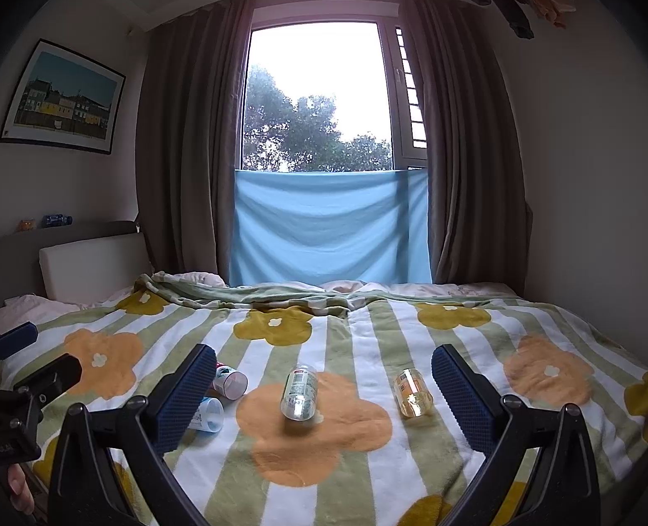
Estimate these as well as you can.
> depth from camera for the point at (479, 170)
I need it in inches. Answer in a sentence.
Judging by eye, the point at (479, 170) is 42.5 in from the camera.
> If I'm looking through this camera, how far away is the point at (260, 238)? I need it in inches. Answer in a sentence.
In camera coordinates, the point at (260, 238) has a depth of 51.3 in.
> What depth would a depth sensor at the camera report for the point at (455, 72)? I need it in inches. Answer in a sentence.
Along the camera's viewing axis, the point at (455, 72) is 40.9 in out.
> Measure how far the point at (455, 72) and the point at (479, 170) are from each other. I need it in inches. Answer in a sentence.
The distance of the point at (455, 72) from the point at (479, 170) is about 25.6 in.
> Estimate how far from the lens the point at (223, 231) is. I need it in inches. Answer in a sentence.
The estimated depth of the point at (223, 231) from the camera is 46.5 in.
